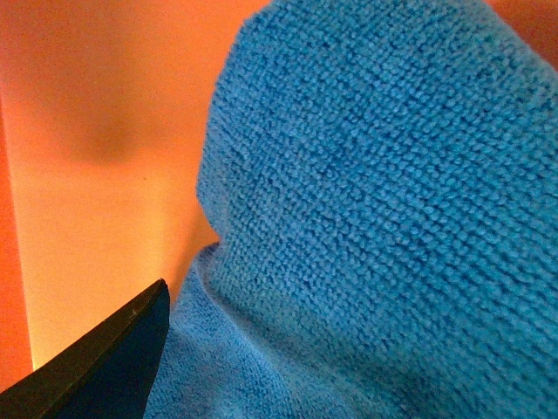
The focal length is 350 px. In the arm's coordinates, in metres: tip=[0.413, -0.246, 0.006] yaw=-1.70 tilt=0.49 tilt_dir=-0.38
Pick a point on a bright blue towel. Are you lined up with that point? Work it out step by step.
Bright blue towel: pixel (375, 209)
Going straight down, the gripper lands at: (306, 291)
Gap right in the picture ≈ 0.006 m
Gap up in the picture ≈ 0.026 m
Picture right, in the arm's axes = (cos(yaw), sin(yaw)) = (cos(-1.70), sin(-1.70)) = (-0.129, -0.992)
Picture up, in the arm's axes = (-sin(yaw), cos(yaw)) = (0.992, -0.129)
Move = gap right · picture right + gap up · picture up = 0.006 · (-0.129, -0.992) + 0.026 · (0.992, -0.129) = (0.025, -0.009) m
New position = tip + move = (0.413, -0.246) + (0.025, -0.009) = (0.438, -0.255) m
Distance to move = √(0.025² + (-0.009)²) = 0.027 m
Lined up (within 0.02 m)? 0.027 ≥ 0.02, so no
